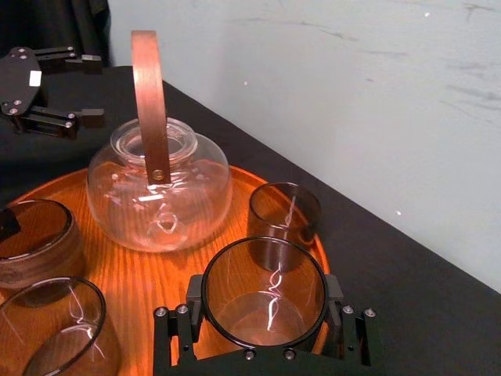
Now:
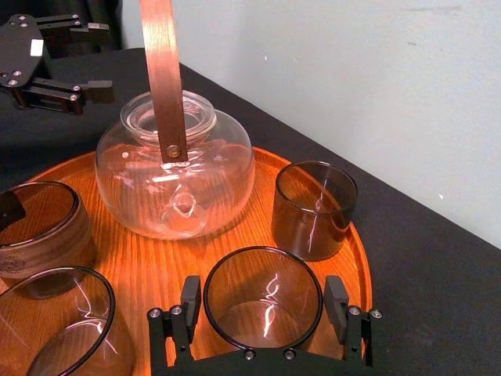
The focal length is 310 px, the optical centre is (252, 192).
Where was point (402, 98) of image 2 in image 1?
[364, 126]
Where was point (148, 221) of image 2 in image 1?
[134, 235]
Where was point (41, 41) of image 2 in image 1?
[39, 72]
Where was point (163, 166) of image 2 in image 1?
[148, 187]
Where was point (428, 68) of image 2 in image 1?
[384, 101]
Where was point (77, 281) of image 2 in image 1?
[72, 289]
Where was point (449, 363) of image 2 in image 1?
[395, 358]
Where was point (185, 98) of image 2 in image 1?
[169, 125]
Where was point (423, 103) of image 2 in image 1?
[380, 131]
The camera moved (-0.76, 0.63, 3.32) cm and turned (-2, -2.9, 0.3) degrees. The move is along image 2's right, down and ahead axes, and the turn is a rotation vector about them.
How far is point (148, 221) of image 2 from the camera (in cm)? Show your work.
In image 1: (134, 235)
Lens distortion: small
Corrected for the turn = (134, 235) rotated by (2, 2.9, -0.3) degrees = (152, 224)
Shift in x = 152 - 148 = 4 px, too small to triangulate
Depth: about 24.6 cm
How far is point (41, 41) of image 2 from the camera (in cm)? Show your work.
In image 1: (39, 72)
Lens distortion: small
Corrected for the turn = (39, 72) rotated by (2, 2.9, -0.3) degrees = (58, 65)
Shift in y = 65 - 41 = 24 px
Pixels from centre = 65 - 192 = -127 px
Depth = (focal length * move down - pixels from centre * move ahead) / shift = (310 * 0.63 - (-127) * 3.32) / 24 = (195.3 - (-421.64)) / 24 = 616.94 / 24 = 25.7 cm
